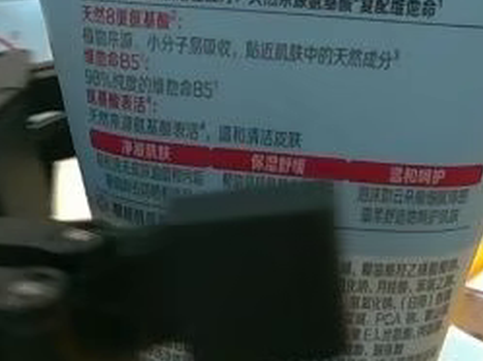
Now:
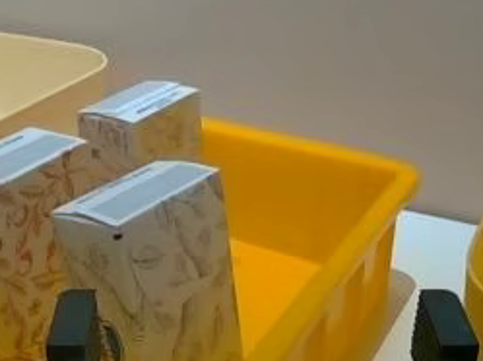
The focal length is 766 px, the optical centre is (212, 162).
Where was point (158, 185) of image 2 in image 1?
out of view
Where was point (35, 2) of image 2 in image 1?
hidden
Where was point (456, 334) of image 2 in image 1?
on the gripper
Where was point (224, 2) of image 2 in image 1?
out of view
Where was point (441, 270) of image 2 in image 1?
out of view
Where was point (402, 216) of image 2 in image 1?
out of view
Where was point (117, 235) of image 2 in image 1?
out of view
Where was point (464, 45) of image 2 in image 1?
out of view
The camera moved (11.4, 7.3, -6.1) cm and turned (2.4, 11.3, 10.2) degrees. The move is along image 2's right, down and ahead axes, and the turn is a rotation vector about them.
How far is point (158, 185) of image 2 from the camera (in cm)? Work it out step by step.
In image 1: out of view, so can't triangulate
Depth ≈ 28.8 cm
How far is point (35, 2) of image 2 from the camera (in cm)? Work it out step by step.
In image 1: hidden, so can't triangulate
Depth ≈ 59.2 cm
